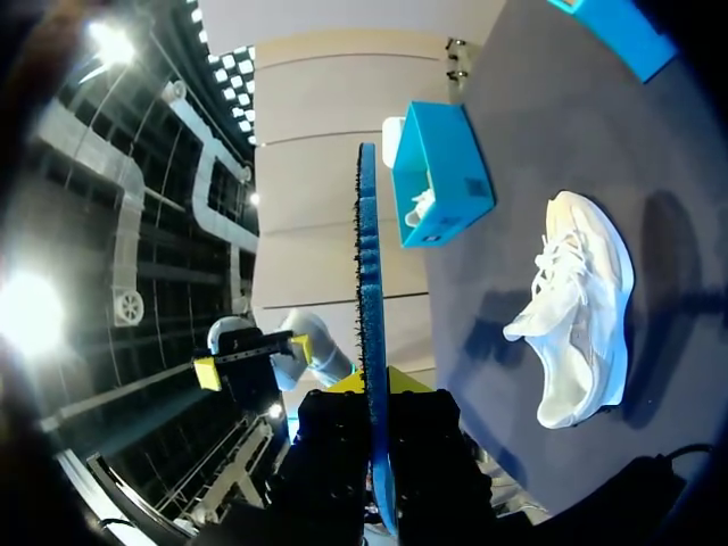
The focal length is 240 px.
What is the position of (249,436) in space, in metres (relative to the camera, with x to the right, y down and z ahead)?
(-3.936, 4.707, 5.288)

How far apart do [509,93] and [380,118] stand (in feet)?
5.894

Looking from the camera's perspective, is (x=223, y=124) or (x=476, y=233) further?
(x=223, y=124)

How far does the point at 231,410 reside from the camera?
4994 millimetres

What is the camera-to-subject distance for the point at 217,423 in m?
4.365

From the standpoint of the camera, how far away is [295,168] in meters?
1.799

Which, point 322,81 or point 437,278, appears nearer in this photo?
point 437,278

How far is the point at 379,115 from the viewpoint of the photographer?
67.88 inches

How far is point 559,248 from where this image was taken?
21.4 centimetres

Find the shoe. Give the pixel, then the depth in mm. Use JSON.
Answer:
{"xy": [579, 308], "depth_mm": 170}

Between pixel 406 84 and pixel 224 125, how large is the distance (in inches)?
225.37

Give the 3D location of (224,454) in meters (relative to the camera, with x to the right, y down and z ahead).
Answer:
(-4.279, 4.795, 4.196)

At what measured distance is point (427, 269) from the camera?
1.003m

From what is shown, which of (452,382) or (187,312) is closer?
(452,382)

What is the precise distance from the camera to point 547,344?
0.750ft

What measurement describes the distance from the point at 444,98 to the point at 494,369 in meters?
2.275

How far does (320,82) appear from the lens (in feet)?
4.945

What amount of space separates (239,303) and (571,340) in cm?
718.4
